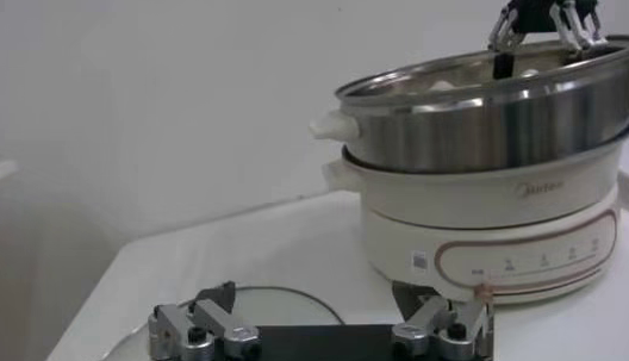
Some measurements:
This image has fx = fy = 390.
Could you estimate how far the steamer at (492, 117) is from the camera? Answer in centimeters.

Around 31.7 centimetres

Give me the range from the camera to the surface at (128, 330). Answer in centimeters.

Around 46.1 centimetres

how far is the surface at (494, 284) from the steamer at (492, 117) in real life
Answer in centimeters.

Around 15.5 centimetres

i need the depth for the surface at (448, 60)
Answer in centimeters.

Around 56.4 centimetres

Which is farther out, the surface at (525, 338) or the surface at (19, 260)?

The surface at (19, 260)

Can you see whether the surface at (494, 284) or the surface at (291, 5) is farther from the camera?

The surface at (291, 5)

